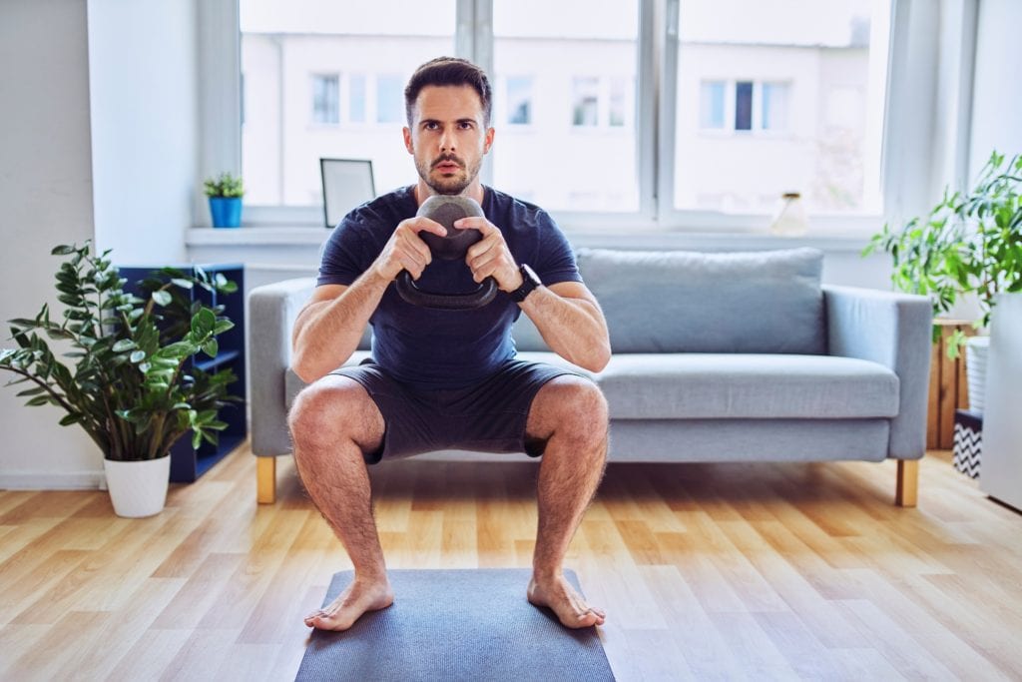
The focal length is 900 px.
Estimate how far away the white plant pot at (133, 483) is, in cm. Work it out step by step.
Opposite edges: (105, 482), (169, 482)
Real size: about 17.8 cm
Size in the image = 169 - 105 = 64 px
Distance = focal length * real size / size in the image = 900 * 17.8 / 64 = 250.3 cm
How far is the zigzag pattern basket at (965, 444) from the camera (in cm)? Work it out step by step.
Opposite edges: (969, 411), (965, 475)
Real size: about 22.1 cm
Size in the image = sqrt((969 - 965)^2 + (475 - 411)^2) = 64 px
Distance = focal length * real size / size in the image = 900 * 22.1 / 64 = 310.8 cm
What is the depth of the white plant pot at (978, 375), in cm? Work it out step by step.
Opposite edges: (979, 335), (972, 413)
Real size: about 27.1 cm
Size in the image = sqrt((979 - 972)^2 + (413 - 335)^2) = 78 px
Distance = focal length * real size / size in the image = 900 * 27.1 / 78 = 312.7 cm
